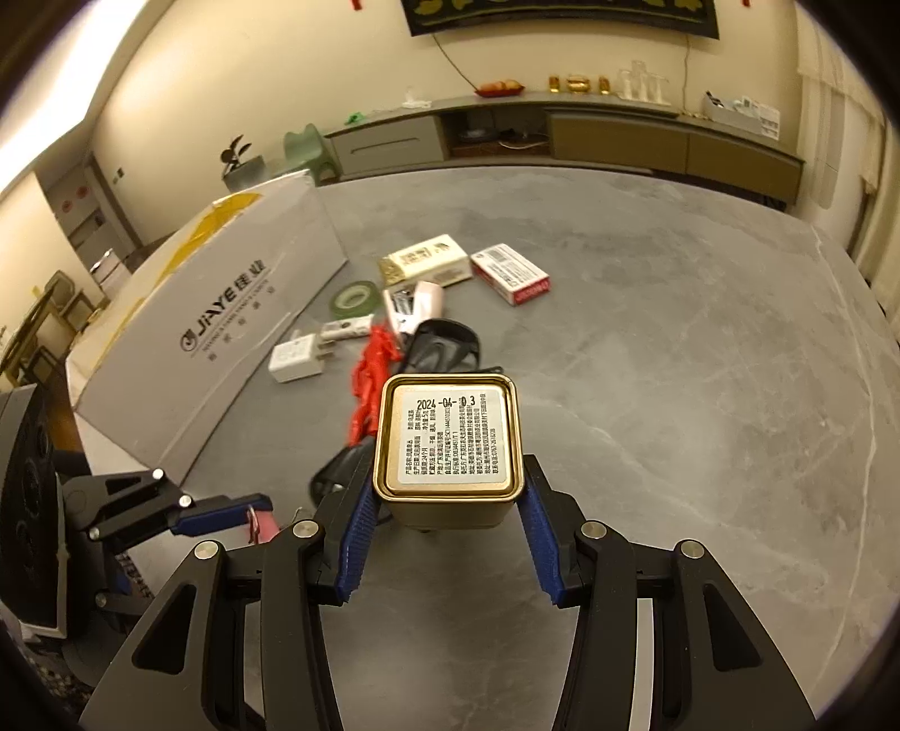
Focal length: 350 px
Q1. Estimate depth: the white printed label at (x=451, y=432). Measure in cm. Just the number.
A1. 11.1

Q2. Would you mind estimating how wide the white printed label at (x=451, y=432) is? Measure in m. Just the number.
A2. 0.034

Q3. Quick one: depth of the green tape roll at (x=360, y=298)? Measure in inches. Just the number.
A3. 12.7

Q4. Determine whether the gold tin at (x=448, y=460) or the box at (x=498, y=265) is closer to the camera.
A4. gold tin

